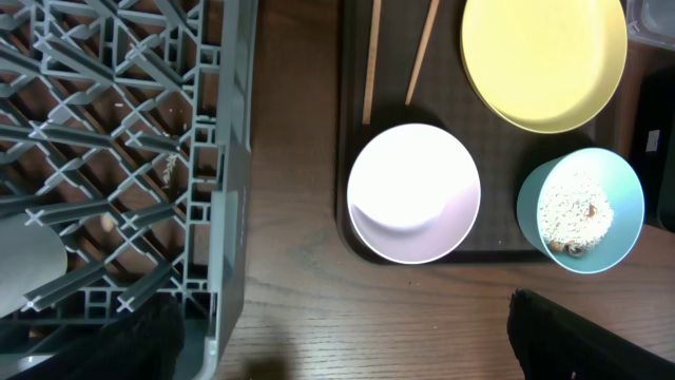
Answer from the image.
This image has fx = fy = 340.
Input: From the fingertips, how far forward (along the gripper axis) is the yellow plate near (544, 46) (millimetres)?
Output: 313mm
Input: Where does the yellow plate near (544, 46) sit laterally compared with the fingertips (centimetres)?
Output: Right by 21.3cm
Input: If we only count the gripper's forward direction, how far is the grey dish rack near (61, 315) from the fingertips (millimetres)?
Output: 137mm
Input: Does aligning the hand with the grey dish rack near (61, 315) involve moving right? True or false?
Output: False
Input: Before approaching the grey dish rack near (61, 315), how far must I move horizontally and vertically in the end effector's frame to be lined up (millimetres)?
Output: Left by 232mm, down by 145mm
